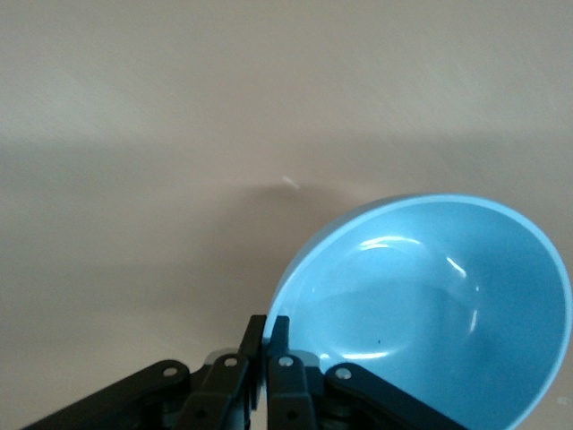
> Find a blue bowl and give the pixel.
(429,304)
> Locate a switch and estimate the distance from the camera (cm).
I can't tell, because I don't see any switch.
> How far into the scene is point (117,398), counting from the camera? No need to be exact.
~10 centimetres.
